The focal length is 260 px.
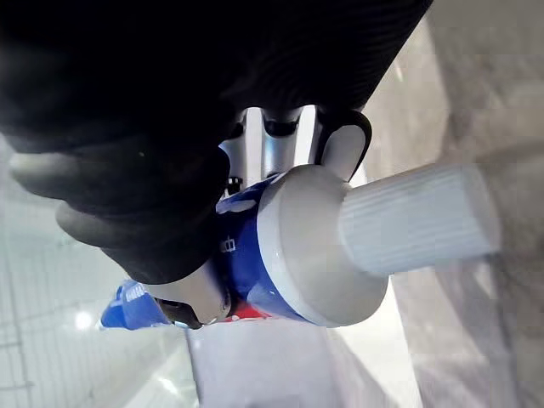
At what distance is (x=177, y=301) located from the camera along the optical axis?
8.0 centimetres

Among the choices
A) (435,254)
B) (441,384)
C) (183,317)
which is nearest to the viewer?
(435,254)

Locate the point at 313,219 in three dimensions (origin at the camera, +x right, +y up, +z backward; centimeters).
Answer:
(1.4, -0.2, -7.4)

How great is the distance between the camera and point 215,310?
0.089 metres

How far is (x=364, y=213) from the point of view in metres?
0.071

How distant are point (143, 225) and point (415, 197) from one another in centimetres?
6.6

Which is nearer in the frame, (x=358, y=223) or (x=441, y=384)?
(x=358, y=223)

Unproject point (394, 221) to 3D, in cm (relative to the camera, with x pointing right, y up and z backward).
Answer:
(3.3, -0.2, -6.6)

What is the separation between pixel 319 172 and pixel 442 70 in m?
0.112

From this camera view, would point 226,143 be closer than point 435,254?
No

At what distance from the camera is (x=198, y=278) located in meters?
0.077

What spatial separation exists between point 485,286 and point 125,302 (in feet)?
0.614

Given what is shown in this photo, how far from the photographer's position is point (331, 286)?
73mm

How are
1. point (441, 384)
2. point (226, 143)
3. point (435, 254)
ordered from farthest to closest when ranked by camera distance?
point (441, 384), point (226, 143), point (435, 254)

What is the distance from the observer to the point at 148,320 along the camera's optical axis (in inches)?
4.93

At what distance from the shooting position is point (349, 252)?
2.91 inches

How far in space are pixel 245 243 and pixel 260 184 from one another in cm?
2.4

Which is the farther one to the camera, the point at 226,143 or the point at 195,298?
the point at 226,143

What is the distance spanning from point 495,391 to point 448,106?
0.154 metres

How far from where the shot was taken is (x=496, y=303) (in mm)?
125

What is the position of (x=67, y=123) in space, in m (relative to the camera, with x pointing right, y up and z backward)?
(-0.032, 0.014, -0.041)

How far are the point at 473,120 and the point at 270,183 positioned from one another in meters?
0.107

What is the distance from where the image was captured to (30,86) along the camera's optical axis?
0.119 ft
